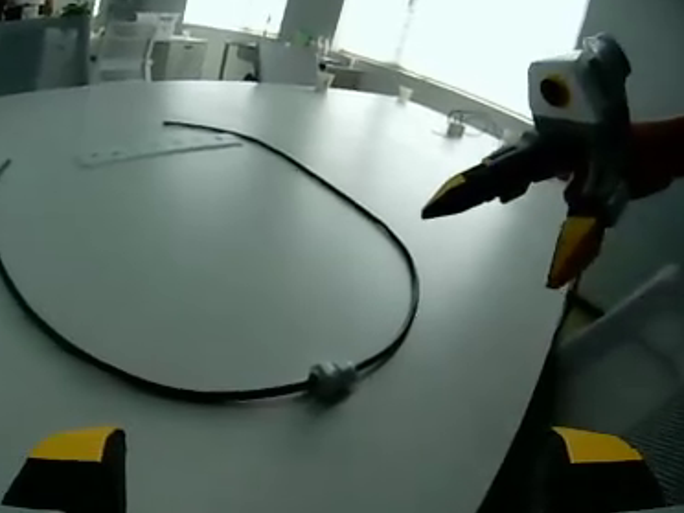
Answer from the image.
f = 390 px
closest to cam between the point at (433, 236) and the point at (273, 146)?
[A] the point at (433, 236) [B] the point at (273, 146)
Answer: [A]
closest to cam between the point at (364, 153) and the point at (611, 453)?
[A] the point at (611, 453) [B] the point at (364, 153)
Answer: [A]
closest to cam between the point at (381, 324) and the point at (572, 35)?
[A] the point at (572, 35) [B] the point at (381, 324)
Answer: [B]
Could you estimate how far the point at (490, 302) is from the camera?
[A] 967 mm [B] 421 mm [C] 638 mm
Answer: [B]
